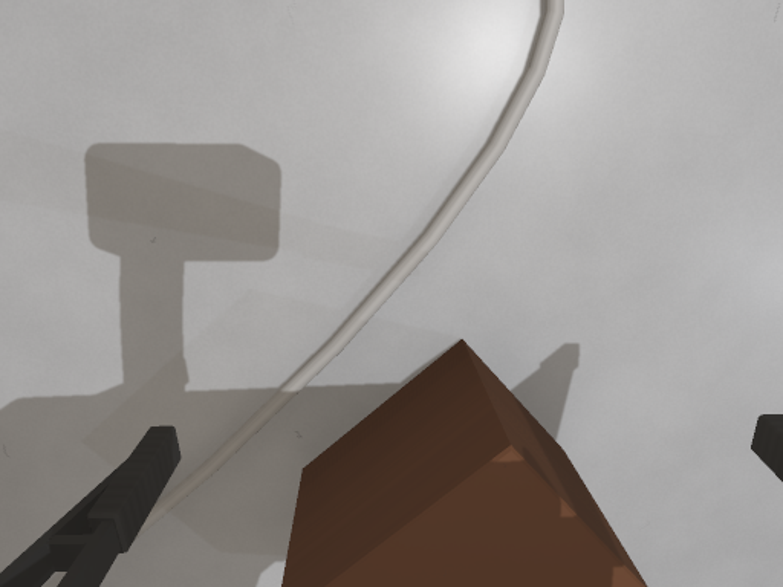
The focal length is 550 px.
gap between jaw tips and the block?
Answer:
0.014 meters
From the wrist camera view, is the surface at 29,19 on the gripper's left side?
(a) No
(b) Yes
Answer:
(b) Yes
How far forward must the end effector still travel before its fingertips draw even with the surface at 29,19?
(a) 0.057 meters
(b) 0.032 meters
(c) 0.011 meters
(d) 0.019 meters
Answer:
(a) 0.057 meters
pointing line of jaws within 0.05 meters of the surface at 753,463
(a) No
(b) Yes
Answer:
(a) No
Say whether the surface at 340,526 is less than 0.07 meters from the pincer tips.
(a) Yes
(b) No
Answer:
(a) Yes
